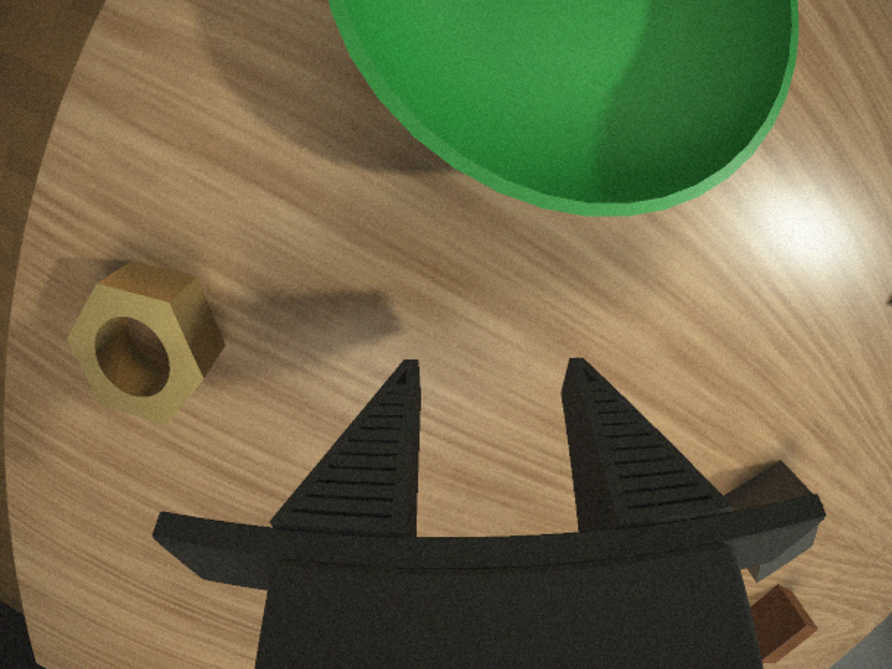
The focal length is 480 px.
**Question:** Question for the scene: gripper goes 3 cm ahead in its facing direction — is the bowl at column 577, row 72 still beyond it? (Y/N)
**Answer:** Y.

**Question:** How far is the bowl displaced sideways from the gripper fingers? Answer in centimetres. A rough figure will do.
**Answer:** Right 2 cm.

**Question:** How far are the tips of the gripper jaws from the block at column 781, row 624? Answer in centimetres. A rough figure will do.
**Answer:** 32 cm.

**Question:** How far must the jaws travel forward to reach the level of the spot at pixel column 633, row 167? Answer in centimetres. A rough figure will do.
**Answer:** 3 cm.

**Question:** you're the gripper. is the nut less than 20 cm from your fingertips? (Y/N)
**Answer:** Y.

